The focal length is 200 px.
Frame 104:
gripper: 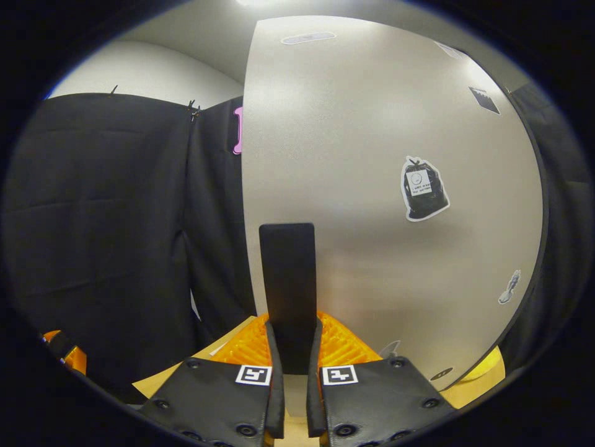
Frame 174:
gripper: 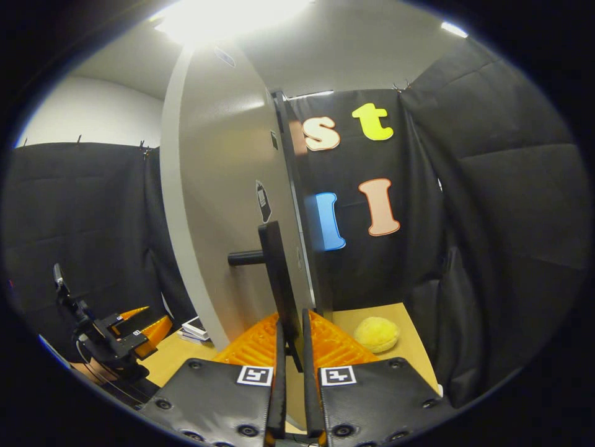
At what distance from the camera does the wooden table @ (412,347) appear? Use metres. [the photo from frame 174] Around 0.437 m.
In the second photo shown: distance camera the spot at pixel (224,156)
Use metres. Around 0.144 m.
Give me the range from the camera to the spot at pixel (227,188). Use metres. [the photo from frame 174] Around 0.144 m.
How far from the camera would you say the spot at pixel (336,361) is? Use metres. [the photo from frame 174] Around 0.071 m.
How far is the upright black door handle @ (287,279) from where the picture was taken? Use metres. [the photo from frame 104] Around 0.113 m.
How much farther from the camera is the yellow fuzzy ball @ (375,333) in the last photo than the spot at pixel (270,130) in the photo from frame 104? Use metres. 0.348 m.
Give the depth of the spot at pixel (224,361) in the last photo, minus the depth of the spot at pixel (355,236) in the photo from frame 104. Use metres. -0.071 m.
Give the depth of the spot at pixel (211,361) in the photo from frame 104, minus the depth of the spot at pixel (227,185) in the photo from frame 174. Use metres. -0.082 m.
